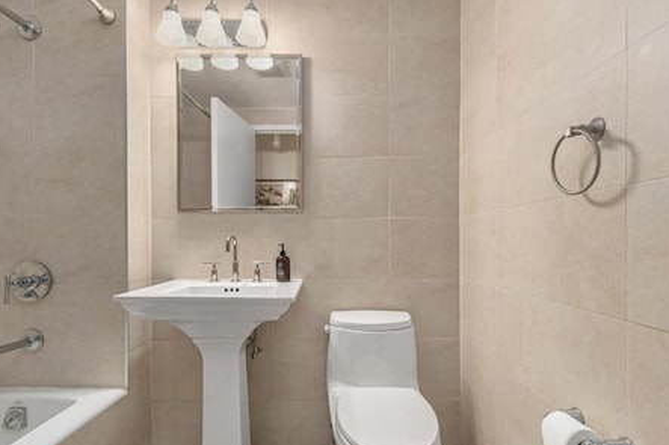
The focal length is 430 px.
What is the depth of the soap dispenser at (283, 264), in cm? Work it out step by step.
Endpoints: (283, 242), (283, 282)
Actual size ≈ 18.6 cm
Size in pixels = 282 - 242 = 40 px
Distance = focal length × actual size / size in pixels = 430 × 18.6 / 40 = 200.0 cm
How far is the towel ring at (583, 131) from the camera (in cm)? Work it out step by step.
Endpoints: (593, 118), (582, 195)
Actual size ≈ 18.4 cm
Size in pixels = √((593 - 582)² + (195 - 118)²) = 78 px
Distance = focal length × actual size / size in pixels = 430 × 18.4 / 78 = 101.4 cm
